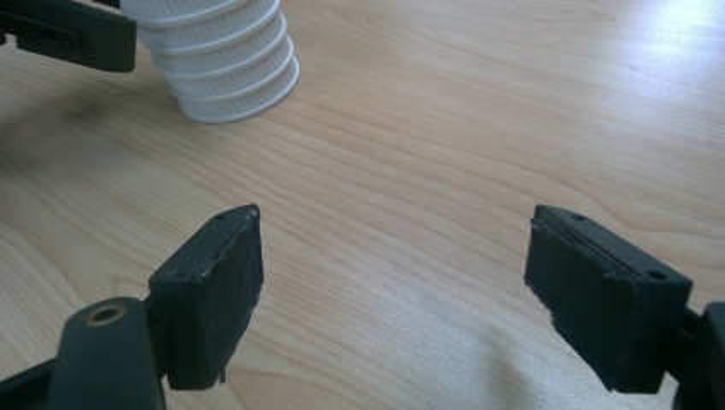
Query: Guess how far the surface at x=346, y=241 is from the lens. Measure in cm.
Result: 15.6 cm
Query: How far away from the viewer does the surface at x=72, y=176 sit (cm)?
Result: 20.5 cm
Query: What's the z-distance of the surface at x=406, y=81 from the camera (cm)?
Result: 21.8 cm
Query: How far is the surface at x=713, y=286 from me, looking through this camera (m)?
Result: 0.126 m
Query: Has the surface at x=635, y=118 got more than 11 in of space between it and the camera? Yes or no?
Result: No
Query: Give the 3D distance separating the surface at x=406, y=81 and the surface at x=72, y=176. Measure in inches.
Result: 7.7 in
